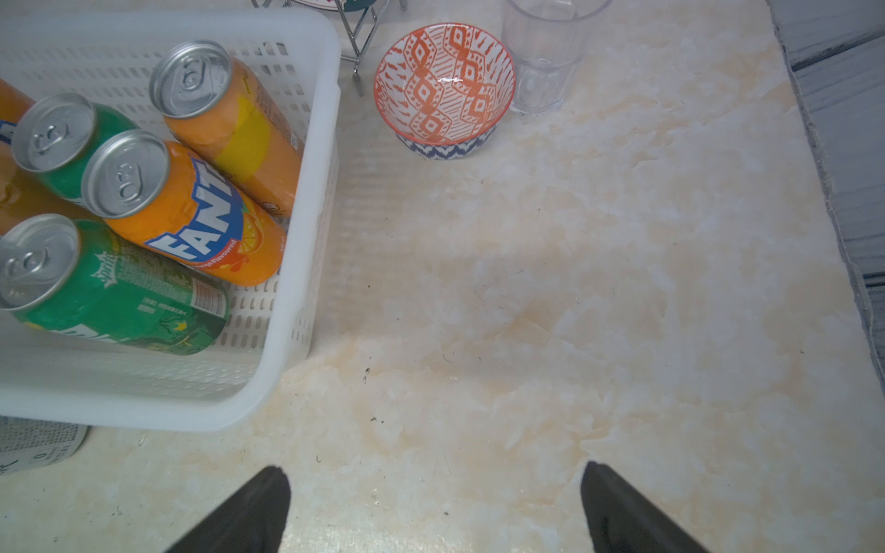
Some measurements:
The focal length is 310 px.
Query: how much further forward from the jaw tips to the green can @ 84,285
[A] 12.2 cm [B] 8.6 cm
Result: [B]
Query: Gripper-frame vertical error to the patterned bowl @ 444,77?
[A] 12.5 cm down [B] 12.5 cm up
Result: [B]
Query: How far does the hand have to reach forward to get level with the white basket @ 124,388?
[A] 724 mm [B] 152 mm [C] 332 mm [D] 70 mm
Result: [D]
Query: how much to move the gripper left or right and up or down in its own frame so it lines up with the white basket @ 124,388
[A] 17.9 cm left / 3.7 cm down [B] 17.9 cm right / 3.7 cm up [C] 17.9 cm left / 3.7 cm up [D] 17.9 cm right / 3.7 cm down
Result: [A]
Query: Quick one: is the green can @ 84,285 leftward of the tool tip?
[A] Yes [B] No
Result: [A]
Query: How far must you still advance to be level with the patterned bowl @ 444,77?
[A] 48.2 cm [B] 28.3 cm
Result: [B]
